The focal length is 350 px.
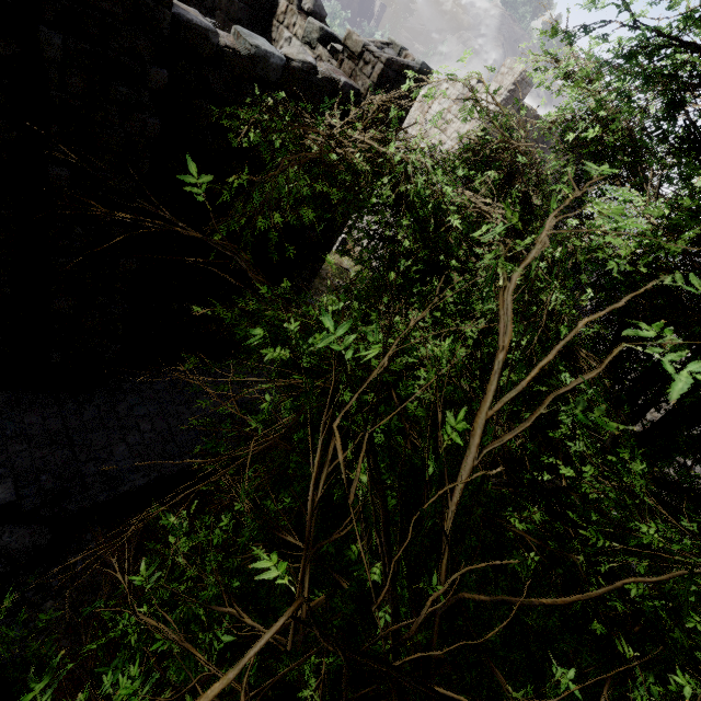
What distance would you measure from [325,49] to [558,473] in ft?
31.7

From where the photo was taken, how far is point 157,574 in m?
1.29

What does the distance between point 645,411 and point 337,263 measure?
704 inches

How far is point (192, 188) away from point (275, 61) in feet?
18.7

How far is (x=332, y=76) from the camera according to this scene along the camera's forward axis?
6910mm

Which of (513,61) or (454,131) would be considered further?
(454,131)

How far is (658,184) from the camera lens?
4.49 m

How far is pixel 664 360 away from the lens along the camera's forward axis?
884mm

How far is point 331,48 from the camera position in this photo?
7.89m

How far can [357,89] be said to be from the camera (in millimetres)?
7047

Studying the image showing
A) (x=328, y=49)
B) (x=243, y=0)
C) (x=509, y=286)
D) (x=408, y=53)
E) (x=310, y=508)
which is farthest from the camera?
(x=243, y=0)

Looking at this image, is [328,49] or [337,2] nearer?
[328,49]

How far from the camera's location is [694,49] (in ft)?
6.57

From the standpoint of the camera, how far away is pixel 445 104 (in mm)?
19984

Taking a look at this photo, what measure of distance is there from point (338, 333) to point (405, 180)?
3.25 meters

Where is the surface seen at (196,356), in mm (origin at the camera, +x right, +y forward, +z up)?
(-4826, 10992, -189)

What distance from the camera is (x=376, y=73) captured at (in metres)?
6.77

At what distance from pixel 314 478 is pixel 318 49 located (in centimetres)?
997

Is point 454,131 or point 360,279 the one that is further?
point 454,131

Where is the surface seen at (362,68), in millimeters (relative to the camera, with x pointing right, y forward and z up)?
(229, 6965, 5605)

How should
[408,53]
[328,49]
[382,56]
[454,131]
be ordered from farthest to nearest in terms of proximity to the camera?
[454,131] → [328,49] → [408,53] → [382,56]

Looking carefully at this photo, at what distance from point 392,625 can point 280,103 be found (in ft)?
25.6

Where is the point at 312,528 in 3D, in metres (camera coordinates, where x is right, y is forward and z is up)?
(-0.15, 1.35, -0.68)
